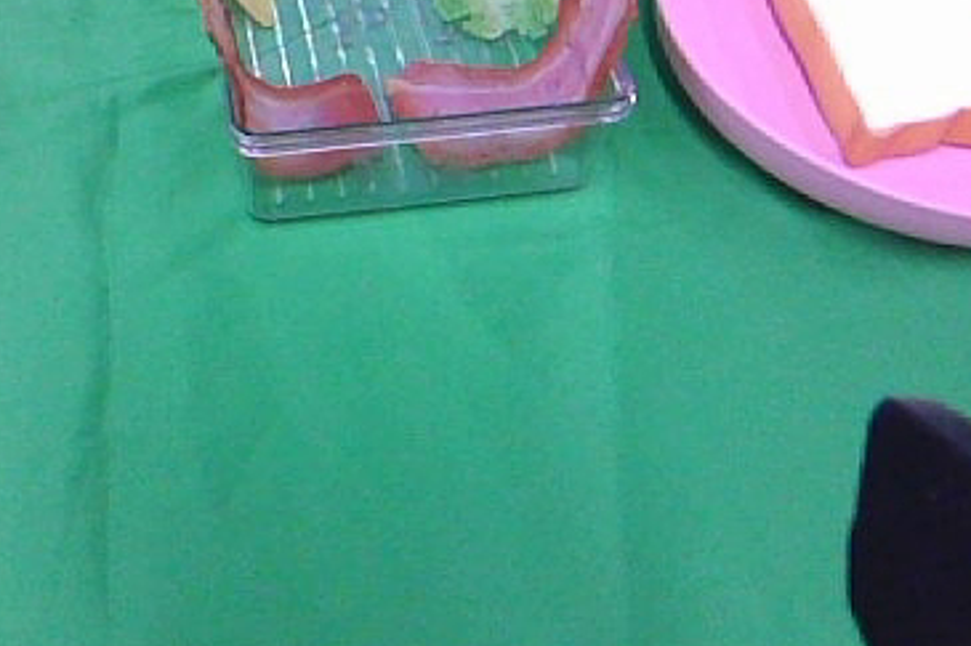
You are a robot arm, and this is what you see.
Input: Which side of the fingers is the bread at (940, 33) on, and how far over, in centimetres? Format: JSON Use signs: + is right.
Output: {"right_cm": 22.6}
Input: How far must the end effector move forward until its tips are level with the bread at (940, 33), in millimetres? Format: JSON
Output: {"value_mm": 362}
